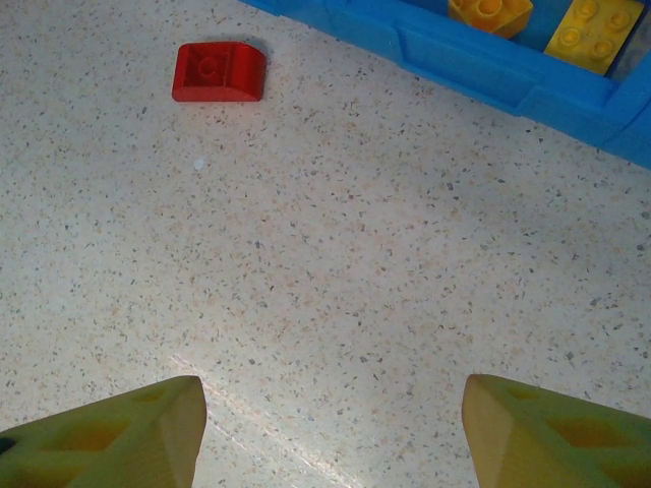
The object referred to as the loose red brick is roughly 2.3 inches long.
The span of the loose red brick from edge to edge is 1.4 inches.
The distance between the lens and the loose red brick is 10.0 inches.
